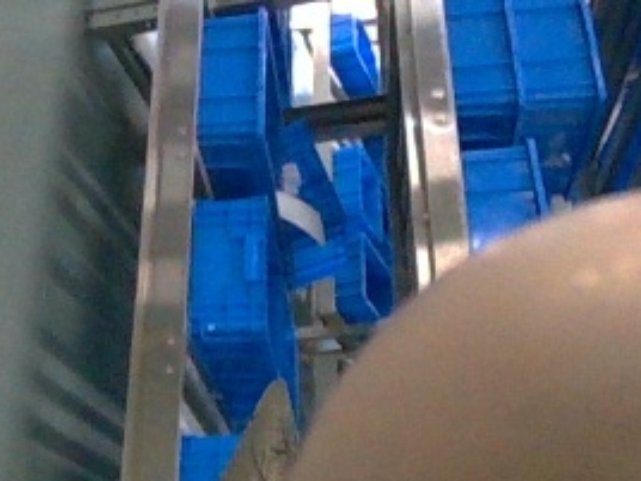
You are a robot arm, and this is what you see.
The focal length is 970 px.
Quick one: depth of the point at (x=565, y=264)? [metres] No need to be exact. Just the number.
0.07
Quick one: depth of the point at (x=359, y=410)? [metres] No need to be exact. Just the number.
0.08
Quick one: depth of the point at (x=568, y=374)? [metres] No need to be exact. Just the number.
0.07
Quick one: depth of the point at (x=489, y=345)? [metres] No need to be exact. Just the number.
0.07
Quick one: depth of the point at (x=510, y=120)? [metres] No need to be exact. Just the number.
1.97
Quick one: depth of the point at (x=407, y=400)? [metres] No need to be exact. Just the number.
0.07
